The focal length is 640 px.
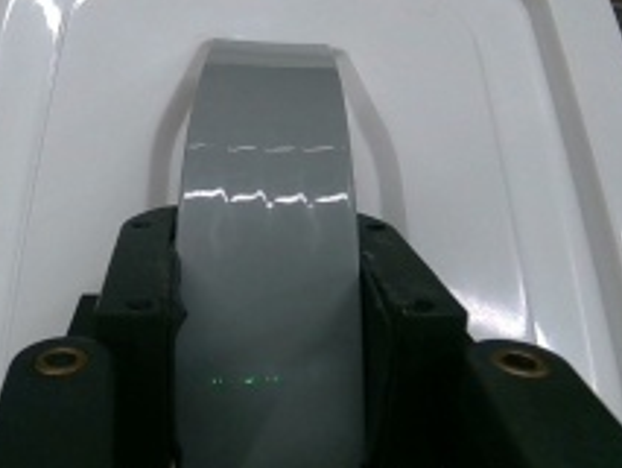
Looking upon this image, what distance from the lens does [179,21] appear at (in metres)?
0.158

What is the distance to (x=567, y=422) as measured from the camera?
2.53 inches

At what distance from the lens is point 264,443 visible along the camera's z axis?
7.8 centimetres

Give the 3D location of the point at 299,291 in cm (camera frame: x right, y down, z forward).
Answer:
(-0.2, 0.7, 8.5)

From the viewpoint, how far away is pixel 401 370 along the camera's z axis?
0.076 metres

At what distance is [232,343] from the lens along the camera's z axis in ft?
0.265

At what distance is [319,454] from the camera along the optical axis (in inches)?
3.11

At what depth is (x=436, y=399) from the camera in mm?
77

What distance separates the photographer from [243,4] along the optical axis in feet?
0.534

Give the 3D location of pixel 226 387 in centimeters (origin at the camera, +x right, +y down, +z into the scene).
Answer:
(-1.1, 1.9, 7.9)

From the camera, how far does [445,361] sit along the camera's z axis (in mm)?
77
